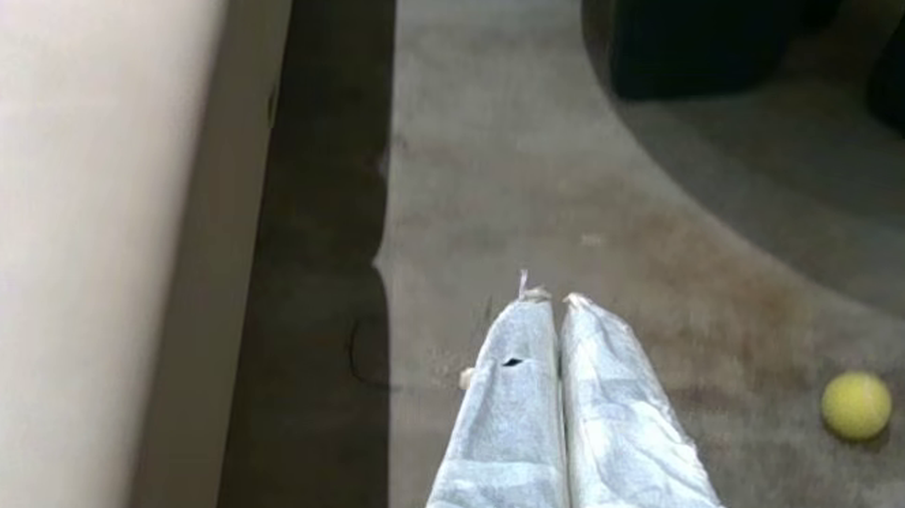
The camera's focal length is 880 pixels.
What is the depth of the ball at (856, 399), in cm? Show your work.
True size: about 7.2 cm
Edges: (856, 371), (856, 443)
Apparent size = 443 - 371 = 72 px
Distance = focal length * true size / apparent size = 880 * 7.2 / 72 = 88.0 cm
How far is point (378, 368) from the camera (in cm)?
90.2
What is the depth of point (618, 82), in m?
1.161
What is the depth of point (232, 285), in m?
0.640
